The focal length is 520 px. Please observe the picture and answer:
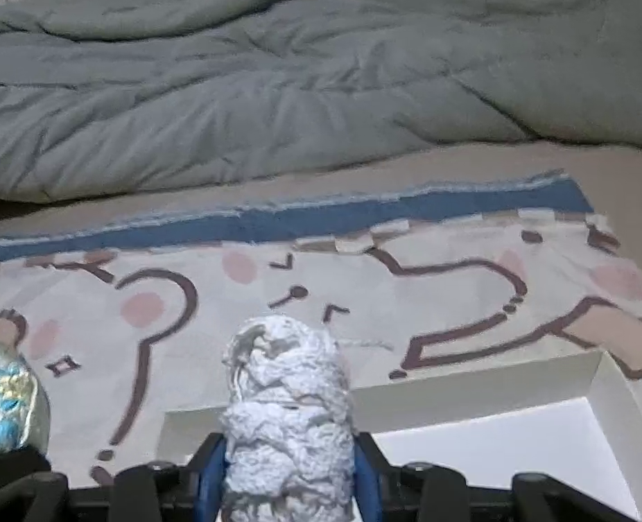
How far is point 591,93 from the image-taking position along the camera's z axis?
678 mm

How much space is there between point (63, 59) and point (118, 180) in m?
0.31

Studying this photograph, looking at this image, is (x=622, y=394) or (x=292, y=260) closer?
(x=622, y=394)

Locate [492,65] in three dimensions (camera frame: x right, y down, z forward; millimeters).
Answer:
(250, -289, 689)

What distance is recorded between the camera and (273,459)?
0.12 meters

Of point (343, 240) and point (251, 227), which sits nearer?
point (343, 240)

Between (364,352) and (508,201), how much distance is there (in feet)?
0.92

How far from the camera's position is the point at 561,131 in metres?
0.70

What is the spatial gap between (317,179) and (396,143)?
0.13 meters

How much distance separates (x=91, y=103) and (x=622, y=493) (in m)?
0.79

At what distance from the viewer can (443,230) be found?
522 millimetres

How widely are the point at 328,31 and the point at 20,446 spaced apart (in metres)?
0.82

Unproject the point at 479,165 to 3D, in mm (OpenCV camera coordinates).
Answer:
(212, -131, 664)

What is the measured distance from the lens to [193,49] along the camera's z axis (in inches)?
32.65

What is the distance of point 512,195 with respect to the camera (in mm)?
583

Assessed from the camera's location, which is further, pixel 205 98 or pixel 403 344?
pixel 205 98

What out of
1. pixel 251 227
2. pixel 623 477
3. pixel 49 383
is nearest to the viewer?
pixel 623 477

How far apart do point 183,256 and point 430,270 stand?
0.25 meters

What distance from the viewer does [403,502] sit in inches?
3.54

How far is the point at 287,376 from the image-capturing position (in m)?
0.13

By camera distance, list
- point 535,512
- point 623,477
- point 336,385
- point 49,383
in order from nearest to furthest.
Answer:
point 535,512
point 336,385
point 623,477
point 49,383

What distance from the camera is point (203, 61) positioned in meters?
0.79

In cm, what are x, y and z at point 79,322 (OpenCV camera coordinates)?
(-23.6, 5.7, 46.4)
